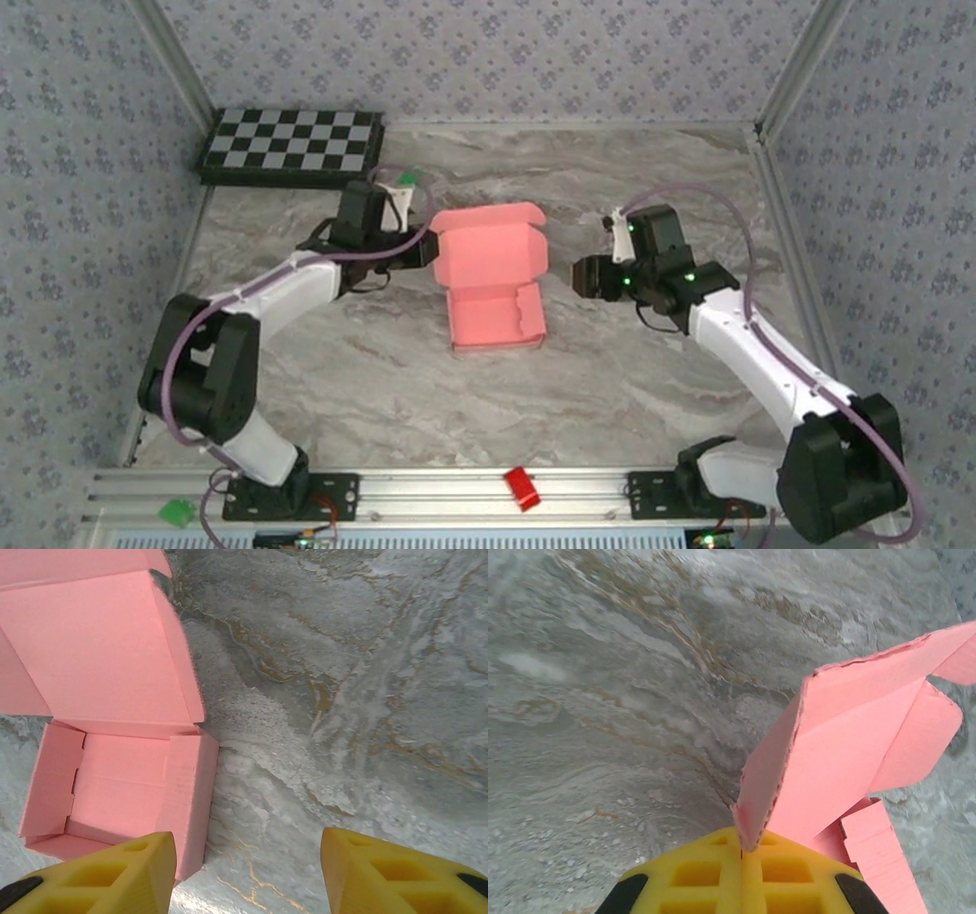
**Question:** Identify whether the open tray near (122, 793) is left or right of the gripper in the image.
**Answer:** I'd say left.

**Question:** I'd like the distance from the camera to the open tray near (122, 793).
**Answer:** That's 269 mm.

